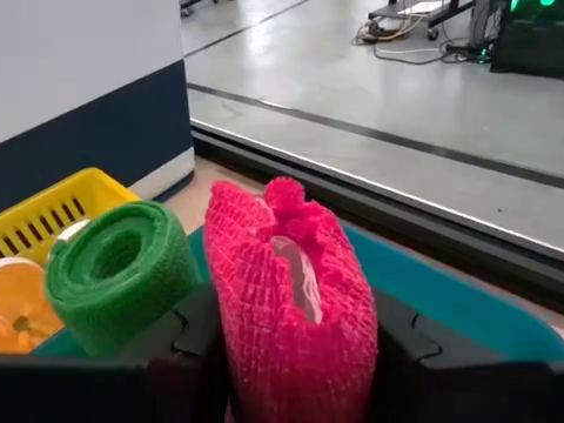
Of the pair the red roll at pixel (x=288, y=293) and the orange bottles at pixel (x=0, y=299), the one farther out is the orange bottles.
Seen from the camera, the spot at (x=88, y=103) lies at a depth of 207 mm.
Ranking the spot at (x=277, y=168) and the spot at (x=212, y=115) by depth, the farther comes out as the spot at (x=212, y=115).
The straight-line distance between the red roll at pixel (x=288, y=293) and the orange bottles at pixel (x=0, y=299) is 178 mm.
In this image, the depth of the teal tray at pixel (x=481, y=311) is roughly 130 mm.
